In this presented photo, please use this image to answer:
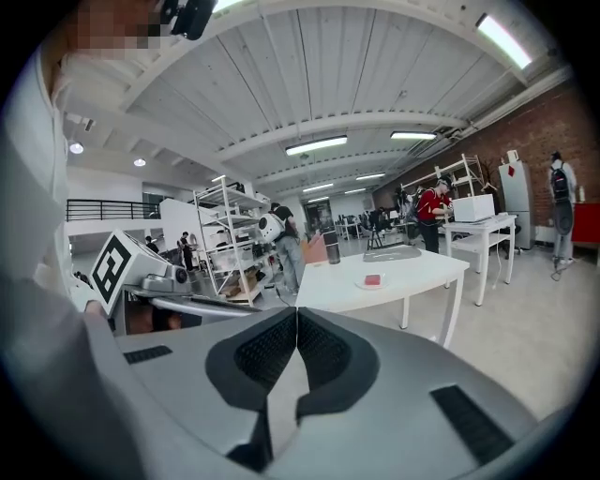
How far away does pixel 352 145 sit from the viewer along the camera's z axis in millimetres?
3202

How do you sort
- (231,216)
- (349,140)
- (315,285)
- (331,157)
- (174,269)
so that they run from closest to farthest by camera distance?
(174,269)
(315,285)
(231,216)
(349,140)
(331,157)

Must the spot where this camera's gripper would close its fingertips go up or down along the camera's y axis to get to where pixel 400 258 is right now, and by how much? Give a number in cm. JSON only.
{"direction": "down", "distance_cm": 7.0}

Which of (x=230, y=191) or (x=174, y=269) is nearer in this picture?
(x=174, y=269)

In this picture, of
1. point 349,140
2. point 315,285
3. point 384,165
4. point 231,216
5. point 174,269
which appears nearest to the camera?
point 174,269

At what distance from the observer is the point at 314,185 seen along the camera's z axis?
197.81 inches

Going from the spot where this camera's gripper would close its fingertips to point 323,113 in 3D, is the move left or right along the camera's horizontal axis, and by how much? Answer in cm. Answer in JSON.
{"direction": "right", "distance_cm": 42.2}

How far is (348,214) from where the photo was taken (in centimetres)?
536.7

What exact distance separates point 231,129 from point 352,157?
3.413m

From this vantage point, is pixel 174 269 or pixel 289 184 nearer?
pixel 174 269

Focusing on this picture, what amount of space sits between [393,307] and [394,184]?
17.697ft

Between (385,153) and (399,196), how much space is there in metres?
1.645

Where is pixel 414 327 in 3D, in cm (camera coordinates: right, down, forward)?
(101.9, 79.8, 92.2)

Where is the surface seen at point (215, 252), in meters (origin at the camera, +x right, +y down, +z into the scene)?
(-1.310, 0.237, 2.016)

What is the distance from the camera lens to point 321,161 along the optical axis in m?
3.960

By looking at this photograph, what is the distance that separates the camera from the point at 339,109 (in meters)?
1.852

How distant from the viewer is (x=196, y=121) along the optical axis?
1.460 m

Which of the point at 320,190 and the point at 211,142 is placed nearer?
the point at 211,142

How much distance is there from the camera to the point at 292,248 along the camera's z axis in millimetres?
2097

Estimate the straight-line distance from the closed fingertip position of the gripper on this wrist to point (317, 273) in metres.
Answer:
0.761

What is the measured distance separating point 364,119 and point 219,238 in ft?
10.430

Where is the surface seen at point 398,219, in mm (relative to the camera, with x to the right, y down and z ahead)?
(2530, -447, 3175)

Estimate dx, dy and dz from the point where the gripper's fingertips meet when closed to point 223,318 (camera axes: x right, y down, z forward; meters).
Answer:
(-0.060, 0.019, 0.001)

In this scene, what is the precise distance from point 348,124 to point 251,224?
274.2 cm

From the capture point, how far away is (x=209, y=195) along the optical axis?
194.3 centimetres

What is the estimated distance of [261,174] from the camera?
405.7 cm

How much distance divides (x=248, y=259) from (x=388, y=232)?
12.342 ft
